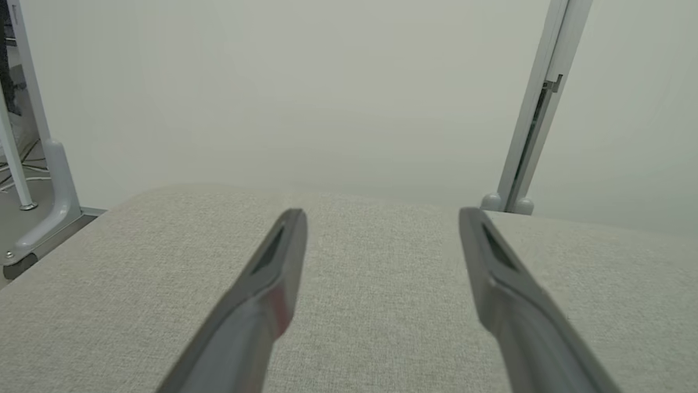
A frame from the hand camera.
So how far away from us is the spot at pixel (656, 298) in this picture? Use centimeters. 32 centimeters
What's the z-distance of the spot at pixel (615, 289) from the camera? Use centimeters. 33 centimeters
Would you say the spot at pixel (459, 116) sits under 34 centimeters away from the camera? no
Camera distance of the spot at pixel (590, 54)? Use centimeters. 65 centimeters
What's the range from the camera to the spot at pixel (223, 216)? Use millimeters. 420 millimeters
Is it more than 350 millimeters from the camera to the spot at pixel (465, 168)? yes
